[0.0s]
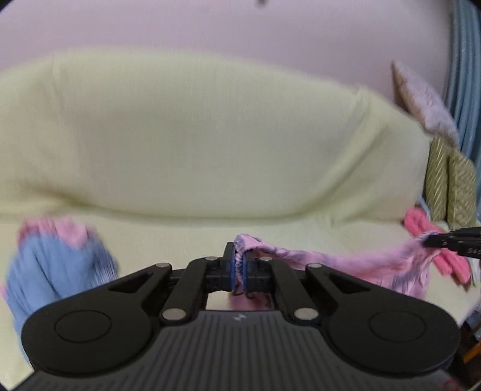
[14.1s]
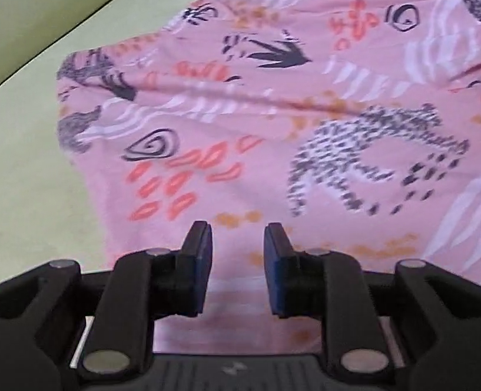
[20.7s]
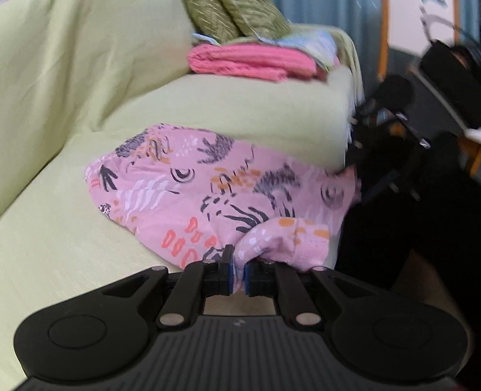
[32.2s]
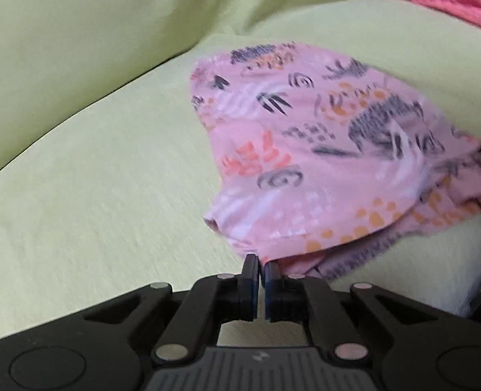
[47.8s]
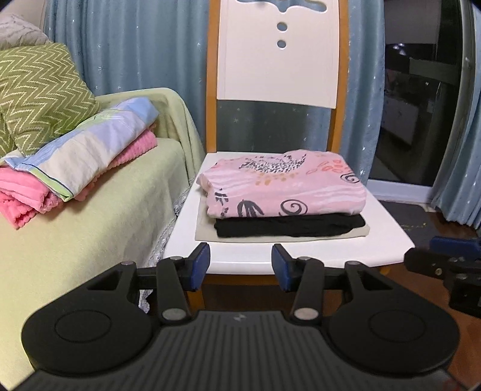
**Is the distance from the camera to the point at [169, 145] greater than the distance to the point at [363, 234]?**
yes

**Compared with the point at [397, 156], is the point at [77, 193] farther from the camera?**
no

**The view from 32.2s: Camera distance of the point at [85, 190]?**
Looks like 13.1 inches.

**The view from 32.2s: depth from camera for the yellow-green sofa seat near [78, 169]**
15.0 inches from the camera.

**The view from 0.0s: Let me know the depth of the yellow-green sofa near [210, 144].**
Looks like 21.3 inches.

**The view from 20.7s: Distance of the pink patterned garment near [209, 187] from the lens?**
10.5 inches or so.

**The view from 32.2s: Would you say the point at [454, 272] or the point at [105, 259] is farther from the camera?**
Farther: the point at [105, 259]

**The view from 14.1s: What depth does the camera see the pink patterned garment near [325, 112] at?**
About 10.4 inches.

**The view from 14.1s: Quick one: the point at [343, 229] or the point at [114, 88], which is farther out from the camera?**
I'd go with the point at [114, 88].

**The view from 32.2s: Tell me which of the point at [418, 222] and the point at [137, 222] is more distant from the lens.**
The farther one is the point at [137, 222].

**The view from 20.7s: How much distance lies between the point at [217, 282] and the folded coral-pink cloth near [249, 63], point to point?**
Around 26.3 inches, point to point.

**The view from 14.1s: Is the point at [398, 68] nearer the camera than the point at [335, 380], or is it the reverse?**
The point at [335, 380].

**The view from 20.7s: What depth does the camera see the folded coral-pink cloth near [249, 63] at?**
Roughly 23.8 inches from the viewpoint.

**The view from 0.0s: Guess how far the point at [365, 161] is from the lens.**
The depth is 25.5 inches.

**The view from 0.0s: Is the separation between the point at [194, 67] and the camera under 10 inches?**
no

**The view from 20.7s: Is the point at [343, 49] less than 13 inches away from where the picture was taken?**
no

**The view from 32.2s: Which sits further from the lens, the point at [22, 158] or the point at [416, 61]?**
Probably the point at [22, 158].

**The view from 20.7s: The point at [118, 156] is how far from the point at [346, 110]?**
Roughly 19.2 inches in a straight line.

